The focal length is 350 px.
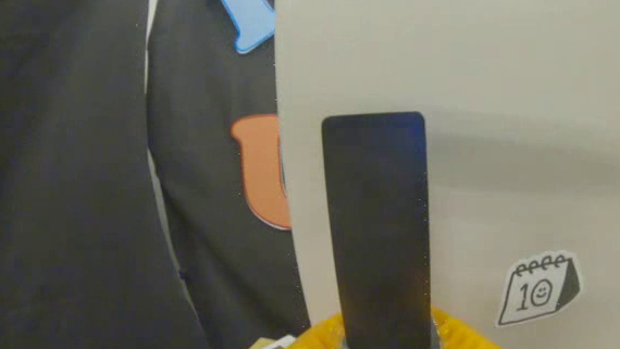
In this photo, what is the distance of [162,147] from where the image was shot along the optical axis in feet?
3.439

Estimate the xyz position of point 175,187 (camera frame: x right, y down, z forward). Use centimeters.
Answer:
(-43.0, 4.5, 105.1)

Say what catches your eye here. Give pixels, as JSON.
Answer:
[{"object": "white cabinet door", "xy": [555, 107]}, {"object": "black upright handle", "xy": [375, 236]}]

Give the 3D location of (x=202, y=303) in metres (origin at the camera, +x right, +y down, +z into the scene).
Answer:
(-0.390, 0.496, 1.088)

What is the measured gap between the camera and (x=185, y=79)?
1007 mm

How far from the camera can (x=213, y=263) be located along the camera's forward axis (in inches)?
41.51

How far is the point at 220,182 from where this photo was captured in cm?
100.7

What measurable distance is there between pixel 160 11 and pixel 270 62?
543 mm

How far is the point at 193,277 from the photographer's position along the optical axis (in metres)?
1.092

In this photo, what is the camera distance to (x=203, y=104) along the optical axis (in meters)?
1.001

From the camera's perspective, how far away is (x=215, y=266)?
1.053m

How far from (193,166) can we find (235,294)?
0.463 m

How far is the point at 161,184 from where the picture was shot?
1.065m
